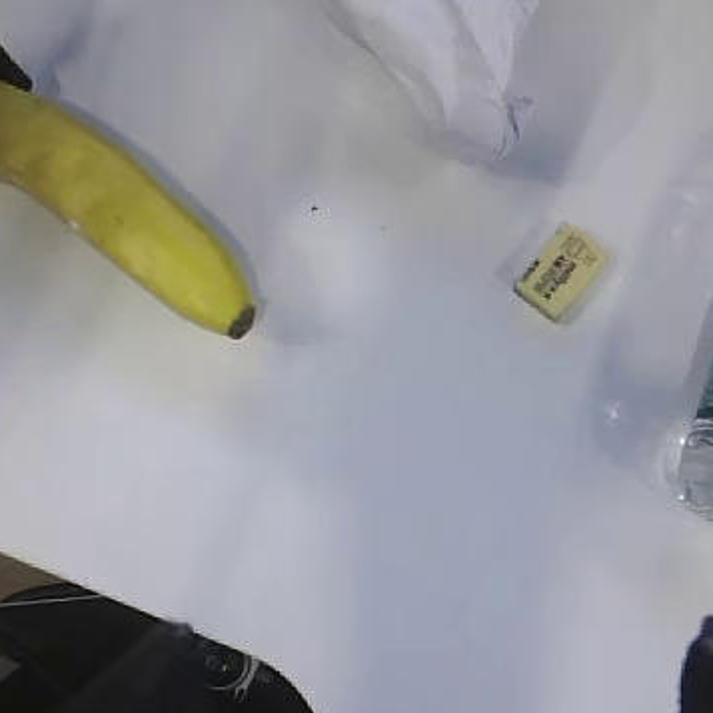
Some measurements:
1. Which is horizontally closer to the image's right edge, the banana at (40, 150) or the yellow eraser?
the yellow eraser
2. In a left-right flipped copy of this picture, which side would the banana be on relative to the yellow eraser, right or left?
right
